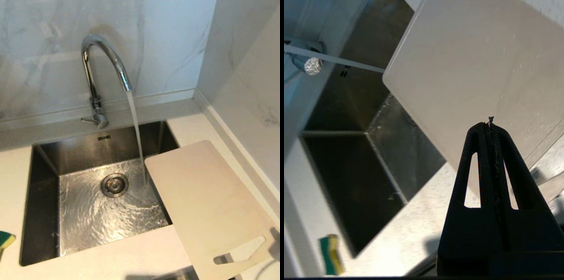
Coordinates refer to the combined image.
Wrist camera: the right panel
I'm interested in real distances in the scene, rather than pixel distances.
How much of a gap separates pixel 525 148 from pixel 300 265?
2.335ft

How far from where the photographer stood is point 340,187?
30.18 inches

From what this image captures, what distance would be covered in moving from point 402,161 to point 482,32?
0.550 metres

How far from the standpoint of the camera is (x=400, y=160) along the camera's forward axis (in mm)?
839

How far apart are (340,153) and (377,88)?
243 mm

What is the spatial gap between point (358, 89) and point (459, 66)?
46.2cm

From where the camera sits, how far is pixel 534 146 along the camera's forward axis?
1.030ft

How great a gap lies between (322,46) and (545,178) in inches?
24.88

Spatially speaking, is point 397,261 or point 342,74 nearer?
point 397,261

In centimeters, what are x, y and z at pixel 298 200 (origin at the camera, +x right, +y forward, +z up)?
(-37.5, 82.4, -18.3)

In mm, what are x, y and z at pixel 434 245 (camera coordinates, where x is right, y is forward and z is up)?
(19, 452, -191)

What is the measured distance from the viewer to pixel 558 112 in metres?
0.291

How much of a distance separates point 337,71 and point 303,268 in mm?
545

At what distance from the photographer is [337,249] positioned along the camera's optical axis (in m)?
0.684

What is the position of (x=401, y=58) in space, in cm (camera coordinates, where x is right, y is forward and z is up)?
(-4.1, 48.5, 15.5)

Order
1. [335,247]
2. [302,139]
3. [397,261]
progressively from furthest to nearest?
[302,139]
[335,247]
[397,261]

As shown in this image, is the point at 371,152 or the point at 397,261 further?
the point at 371,152

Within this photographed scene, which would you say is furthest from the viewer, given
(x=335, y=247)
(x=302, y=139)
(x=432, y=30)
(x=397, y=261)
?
(x=302, y=139)

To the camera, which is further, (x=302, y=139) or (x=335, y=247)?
(x=302, y=139)

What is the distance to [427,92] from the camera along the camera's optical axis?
441mm

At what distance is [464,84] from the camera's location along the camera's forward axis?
15.25 inches

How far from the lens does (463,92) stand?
390mm

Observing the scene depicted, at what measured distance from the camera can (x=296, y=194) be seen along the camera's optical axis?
0.836 metres
